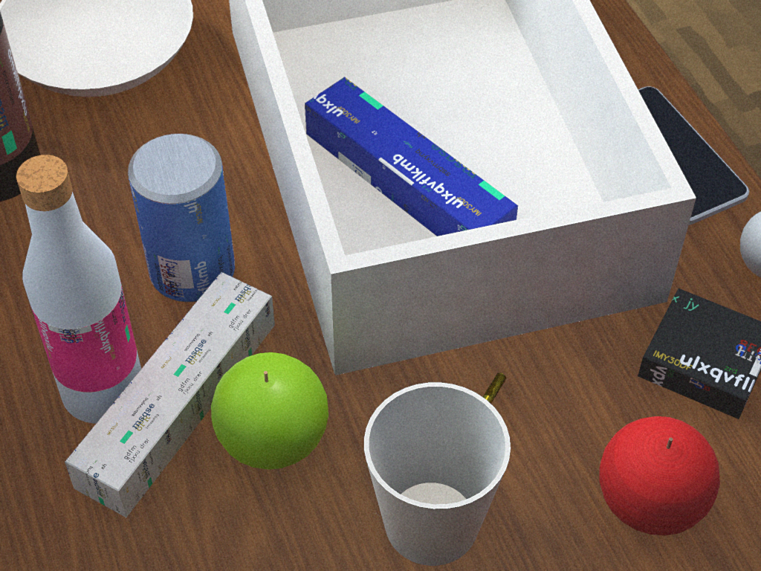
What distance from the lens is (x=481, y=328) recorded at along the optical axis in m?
1.014

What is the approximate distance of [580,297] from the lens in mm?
1017

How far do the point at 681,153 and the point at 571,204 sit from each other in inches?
4.22

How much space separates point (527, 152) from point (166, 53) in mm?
323

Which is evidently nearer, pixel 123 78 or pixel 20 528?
pixel 20 528

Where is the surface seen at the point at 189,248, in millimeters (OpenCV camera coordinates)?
(-138, -26, 997)

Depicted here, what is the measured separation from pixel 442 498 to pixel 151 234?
0.279 m

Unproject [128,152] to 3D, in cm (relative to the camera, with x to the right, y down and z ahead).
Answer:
(-20.9, -11.0, 114.5)

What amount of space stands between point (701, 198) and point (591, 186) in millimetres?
87

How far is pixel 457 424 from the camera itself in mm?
903

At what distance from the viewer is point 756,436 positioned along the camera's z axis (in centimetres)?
98.1

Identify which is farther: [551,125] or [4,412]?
[551,125]

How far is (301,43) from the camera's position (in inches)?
48.09

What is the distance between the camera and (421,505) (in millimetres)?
830

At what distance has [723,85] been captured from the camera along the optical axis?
2.281 metres

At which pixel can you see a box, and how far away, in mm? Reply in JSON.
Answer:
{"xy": [169, 395], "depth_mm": 955}

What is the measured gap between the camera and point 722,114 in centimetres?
223.9

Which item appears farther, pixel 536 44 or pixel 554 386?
pixel 536 44
